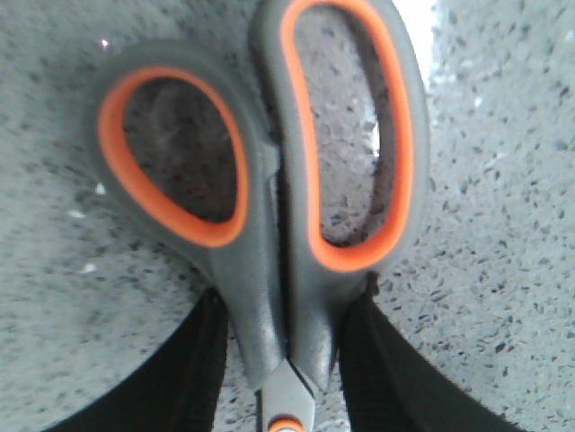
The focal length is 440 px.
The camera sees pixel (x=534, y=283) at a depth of 12.7cm.
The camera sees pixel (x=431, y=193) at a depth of 12.0cm.
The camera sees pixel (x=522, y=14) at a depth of 10.8cm.
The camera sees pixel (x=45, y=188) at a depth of 12.2cm.
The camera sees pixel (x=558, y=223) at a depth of 12.2cm.
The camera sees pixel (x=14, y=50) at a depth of 11.2cm.
